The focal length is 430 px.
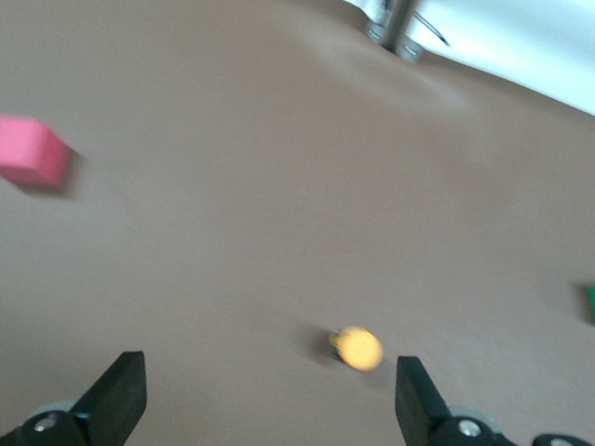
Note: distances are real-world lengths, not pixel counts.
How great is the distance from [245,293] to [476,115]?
409 mm

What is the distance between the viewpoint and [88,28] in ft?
2.004

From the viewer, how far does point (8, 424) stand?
1.519 ft

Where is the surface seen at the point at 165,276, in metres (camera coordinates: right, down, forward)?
(-0.160, 0.065, 0.518)

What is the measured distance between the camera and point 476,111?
60.8 centimetres

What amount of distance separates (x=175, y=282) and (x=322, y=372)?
0.674 ft

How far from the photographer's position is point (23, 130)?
1.637 ft

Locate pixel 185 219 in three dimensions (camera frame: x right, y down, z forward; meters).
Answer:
(-0.142, -0.005, 0.539)

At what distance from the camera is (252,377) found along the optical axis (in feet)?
1.611

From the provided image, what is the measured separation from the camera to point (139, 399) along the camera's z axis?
5.78 inches

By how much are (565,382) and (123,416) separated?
54.9 centimetres

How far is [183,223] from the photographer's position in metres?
0.537

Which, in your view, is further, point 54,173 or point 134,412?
point 54,173

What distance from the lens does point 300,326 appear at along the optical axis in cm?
51.1

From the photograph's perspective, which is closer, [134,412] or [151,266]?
[134,412]

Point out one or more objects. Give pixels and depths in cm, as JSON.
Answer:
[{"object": "button", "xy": [356, 348], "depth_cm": 41.4}]

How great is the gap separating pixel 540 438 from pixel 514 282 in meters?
0.492
